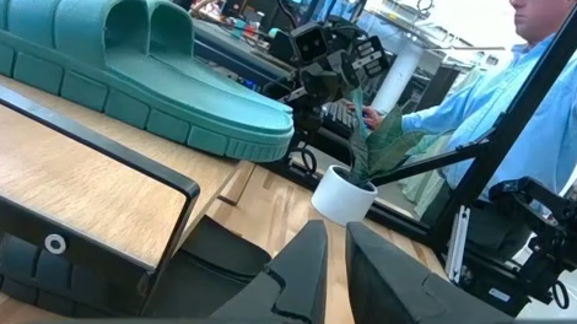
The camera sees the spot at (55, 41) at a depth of 234 millimeters.
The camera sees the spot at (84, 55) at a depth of 237 millimeters.
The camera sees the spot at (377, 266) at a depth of 76 millimeters.
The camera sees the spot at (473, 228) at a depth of 789 millimeters.
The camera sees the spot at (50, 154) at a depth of 175 millimeters.
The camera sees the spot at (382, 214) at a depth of 799 millimeters.
